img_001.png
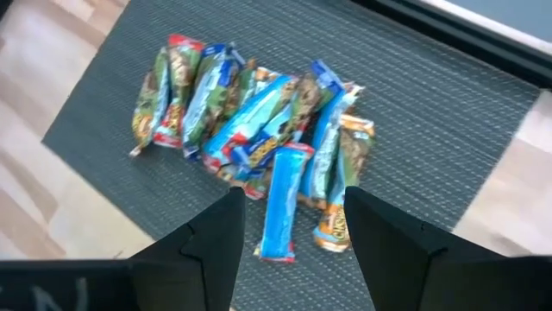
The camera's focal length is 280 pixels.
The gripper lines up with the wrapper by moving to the left.
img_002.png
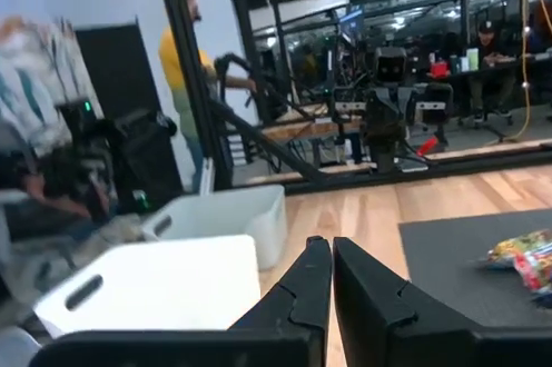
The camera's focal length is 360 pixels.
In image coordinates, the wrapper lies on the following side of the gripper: right.
